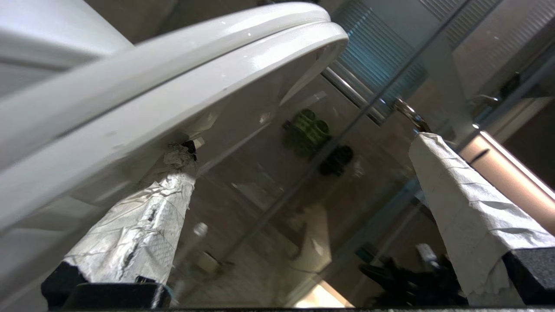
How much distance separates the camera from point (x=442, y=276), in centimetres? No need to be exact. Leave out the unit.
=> 56
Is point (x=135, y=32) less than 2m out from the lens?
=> yes
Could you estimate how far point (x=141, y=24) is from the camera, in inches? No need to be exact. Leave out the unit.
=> 28
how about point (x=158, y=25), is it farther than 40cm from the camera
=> yes
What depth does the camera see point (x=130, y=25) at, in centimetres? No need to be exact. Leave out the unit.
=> 68
